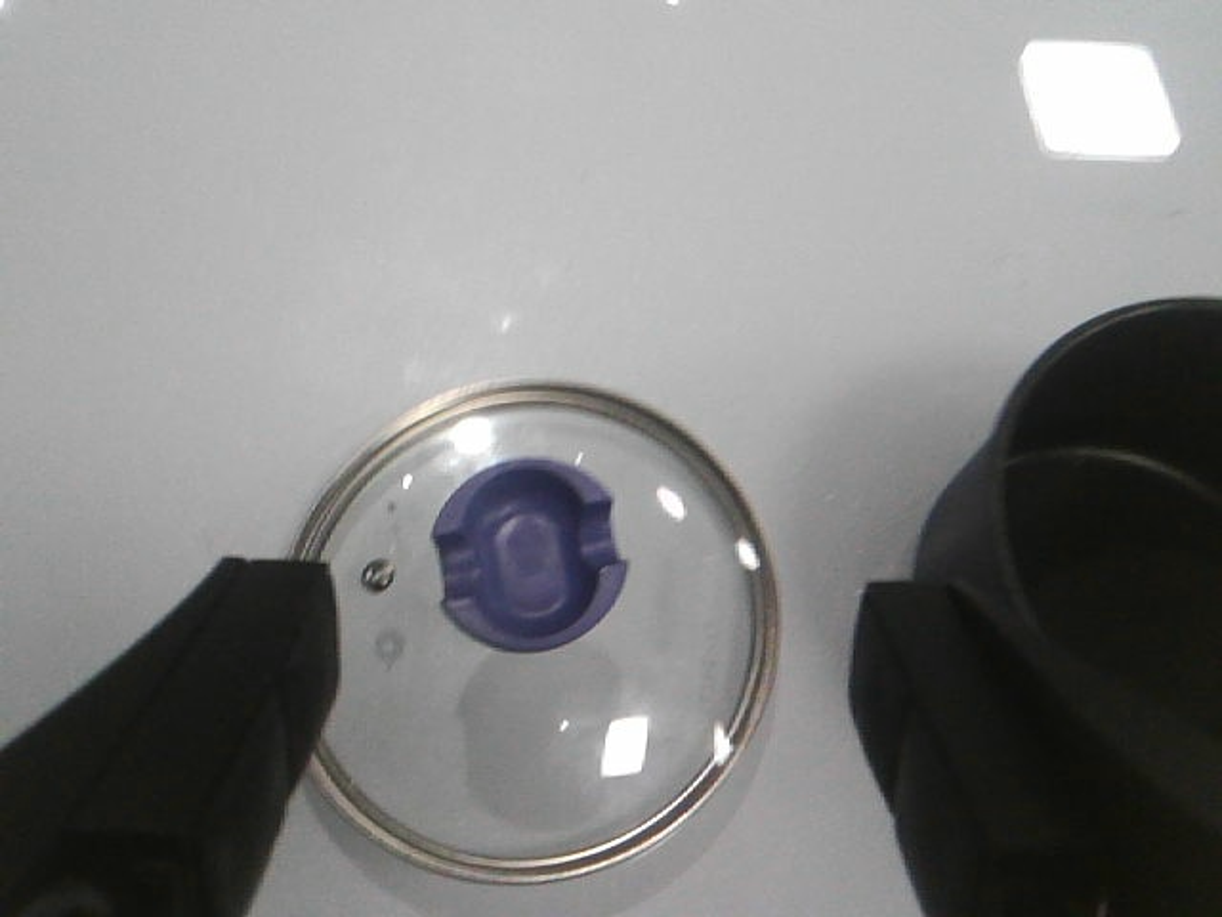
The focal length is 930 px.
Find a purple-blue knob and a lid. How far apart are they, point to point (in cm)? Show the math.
Purple-blue knob: at (524, 564), depth ~ 27.7 cm
Lid: at (545, 726), depth ~ 31.0 cm
Gap in the image plane ~ 5.9 cm
Depth gap = 31.0 - 27.7 = 3.3 cm
Total distance = sqrt(gap in the image plane**2 + depth gap**2) = sqrt(5.9**2 + 3.3**2) = 6.8 cm
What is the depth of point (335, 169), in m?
0.42
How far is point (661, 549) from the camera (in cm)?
34.3
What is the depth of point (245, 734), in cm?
7.9
